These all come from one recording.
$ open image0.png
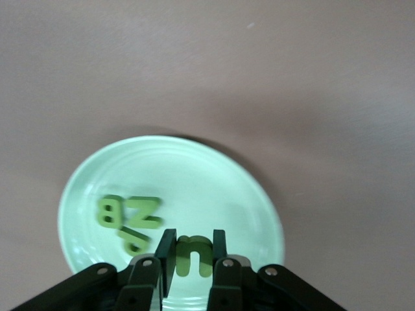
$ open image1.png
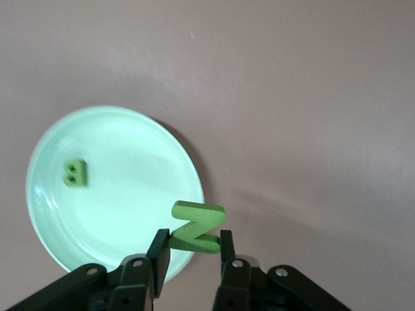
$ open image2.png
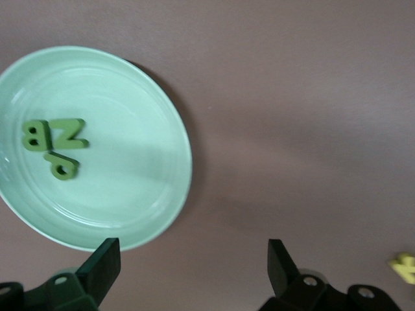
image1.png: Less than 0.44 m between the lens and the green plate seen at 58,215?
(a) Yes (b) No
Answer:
a
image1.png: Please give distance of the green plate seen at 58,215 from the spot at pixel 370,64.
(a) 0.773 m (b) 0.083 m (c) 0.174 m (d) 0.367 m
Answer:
d
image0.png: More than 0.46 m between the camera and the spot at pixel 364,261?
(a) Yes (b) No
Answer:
b
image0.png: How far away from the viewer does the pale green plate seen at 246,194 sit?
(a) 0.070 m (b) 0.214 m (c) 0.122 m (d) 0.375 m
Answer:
b
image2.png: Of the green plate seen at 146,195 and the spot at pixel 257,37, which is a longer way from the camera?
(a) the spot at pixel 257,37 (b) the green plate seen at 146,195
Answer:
b
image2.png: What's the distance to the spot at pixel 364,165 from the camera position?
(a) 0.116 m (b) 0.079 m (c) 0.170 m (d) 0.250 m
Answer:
d
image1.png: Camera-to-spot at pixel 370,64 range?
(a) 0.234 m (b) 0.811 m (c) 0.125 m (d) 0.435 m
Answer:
a
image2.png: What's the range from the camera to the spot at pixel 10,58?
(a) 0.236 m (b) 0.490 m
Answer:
a
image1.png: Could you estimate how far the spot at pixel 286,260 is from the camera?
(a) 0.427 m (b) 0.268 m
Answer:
b
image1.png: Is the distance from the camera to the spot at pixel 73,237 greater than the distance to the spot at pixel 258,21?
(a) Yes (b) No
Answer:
a
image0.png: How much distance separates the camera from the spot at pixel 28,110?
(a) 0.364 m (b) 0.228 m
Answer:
b
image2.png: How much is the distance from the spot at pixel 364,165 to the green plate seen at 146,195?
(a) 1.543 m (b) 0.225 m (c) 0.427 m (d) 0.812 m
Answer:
b
